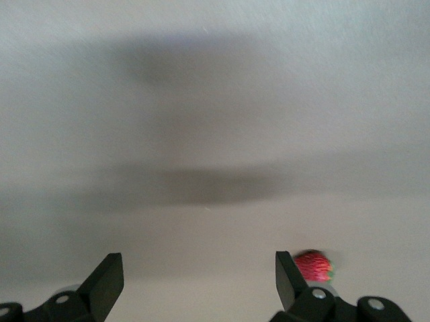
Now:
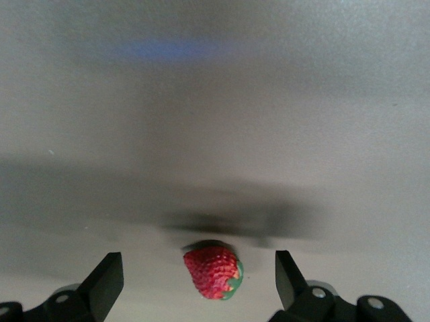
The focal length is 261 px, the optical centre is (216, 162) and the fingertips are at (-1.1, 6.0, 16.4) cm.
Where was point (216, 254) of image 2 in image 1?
[314, 257]
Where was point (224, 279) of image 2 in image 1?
[323, 272]
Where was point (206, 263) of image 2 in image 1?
[309, 263]
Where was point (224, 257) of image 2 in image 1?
[319, 259]
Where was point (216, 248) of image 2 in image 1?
[313, 253]
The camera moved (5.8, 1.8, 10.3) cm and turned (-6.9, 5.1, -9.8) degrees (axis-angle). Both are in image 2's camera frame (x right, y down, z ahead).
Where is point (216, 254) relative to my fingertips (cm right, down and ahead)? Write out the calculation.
Match in image 1: (314, 257)
Lens distortion: small
Without the rotation = (314, 257) rotated by (6.9, -5.1, 9.8) degrees = (272, 233)
Disparity in x = 272 - 216 = 56 px
Pixels from centre = 272 - 216 = 56 px
Depth = (focal length · move right - pixels from centre · move ahead) / disparity = (261 · 5.8 - 56 · 10.3) / 56 = (1513.8 - 576.8) / 56 = 937 / 56 = 16.7 cm
Right of the camera = (x - centre x) · depth / focal length = (216 - 216) · 16.7 / 261 = 0.0 cm
Down from the camera = (y - centre y) · depth / focal length = (254 - 162) · 16.7 / 261 = 5.9 cm
Offset = (right, down, depth) - fingertips = (0.0, 5.9, 16.7) - (-1.1, 6.0, 16.4) = (1.1, -0.1, 0.3) cm
Between the fingers? yes
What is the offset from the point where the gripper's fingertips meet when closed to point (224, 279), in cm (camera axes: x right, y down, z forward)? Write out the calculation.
Match in image 1: (323, 272)
Lens distortion: small
Without the rotation = (323, 272) rotated by (6.9, -5.1, 9.8) degrees = (277, 248)
Disparity in x = 277 - 224 = 53 px
Pixels from centre = 277 - 216 = 61 px
Depth = (focal length · move right - pixels from centre · move ahead) / disparity = (261 · 5.8 - 61 · 10.3) / 53 = (1513.8 - 628.3) / 53 = 885.5 / 53 = 16.7 cm
Right of the camera = (x - centre x) · depth / focal length = (224 - 216) · 16.7 / 261 = 0.5 cm
Down from the camera = (y - centre y) · depth / focal length = (279 - 162) · 16.7 / 261 = 7.5 cm
Offset = (right, down, depth) - fingertips = (0.5, 7.5, 16.7) - (-1.1, 6.0, 16.4) = (1.6, 1.5, 0.3) cm
Between the fingers? maybe
